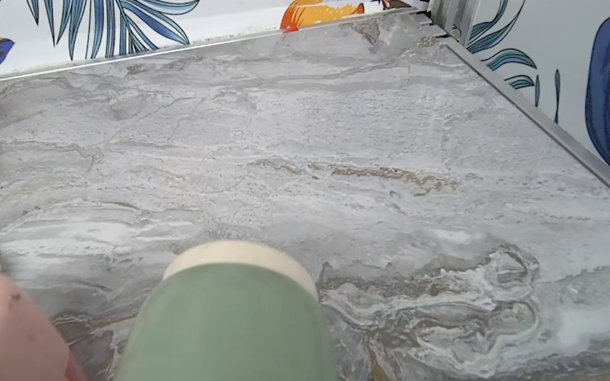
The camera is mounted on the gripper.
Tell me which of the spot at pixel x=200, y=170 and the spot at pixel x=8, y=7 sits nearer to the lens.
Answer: The spot at pixel x=200, y=170
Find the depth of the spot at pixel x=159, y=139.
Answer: Around 288 millimeters
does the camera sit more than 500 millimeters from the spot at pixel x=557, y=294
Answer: No
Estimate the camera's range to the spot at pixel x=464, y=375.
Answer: Around 171 millimeters
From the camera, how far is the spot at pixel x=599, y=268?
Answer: Around 216 millimeters
